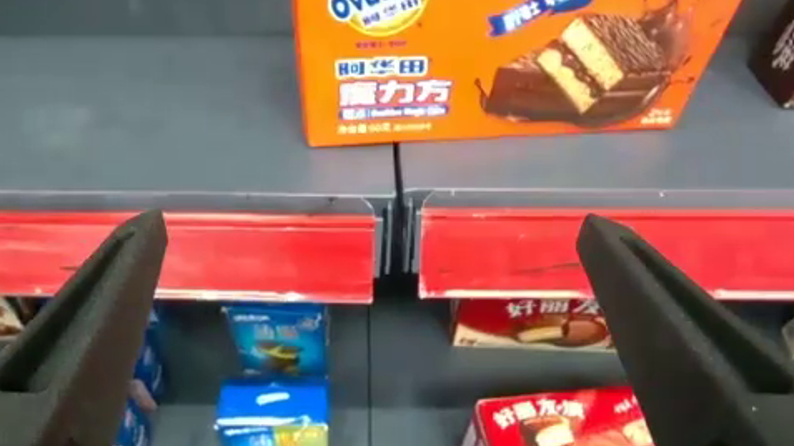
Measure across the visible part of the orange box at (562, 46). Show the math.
Real size ~ 17.2 cm
Endpoints: (297, 46), (716, 46)
Apparent size = 716 - 297 = 419 px
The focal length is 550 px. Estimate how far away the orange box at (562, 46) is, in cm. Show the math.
Depth = focal length * real size / apparent size = 550 * 17.2 / 419 = 22.6 cm
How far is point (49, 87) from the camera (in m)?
0.298
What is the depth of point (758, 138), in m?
0.248
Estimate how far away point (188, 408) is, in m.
0.600
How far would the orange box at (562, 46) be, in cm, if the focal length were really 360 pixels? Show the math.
Depth = focal length * real size / apparent size = 360 * 17.2 / 419 = 14.8 cm
